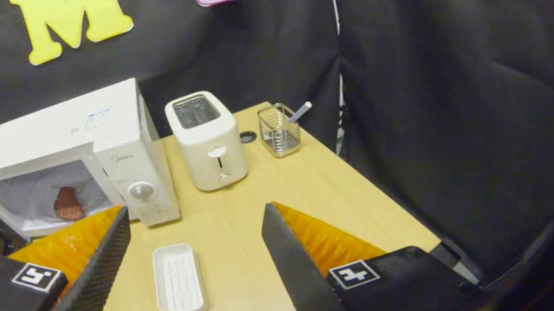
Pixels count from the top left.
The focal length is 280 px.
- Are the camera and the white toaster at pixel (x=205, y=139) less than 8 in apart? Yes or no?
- No.
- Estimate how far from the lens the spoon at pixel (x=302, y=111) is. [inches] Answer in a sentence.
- I'd say 22.4 in.
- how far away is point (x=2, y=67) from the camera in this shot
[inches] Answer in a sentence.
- The depth is 17.8 in.
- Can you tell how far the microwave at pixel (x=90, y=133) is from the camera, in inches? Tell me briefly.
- Estimated at 14.1 in.
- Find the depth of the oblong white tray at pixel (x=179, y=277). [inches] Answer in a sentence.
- I'd say 15.6 in.
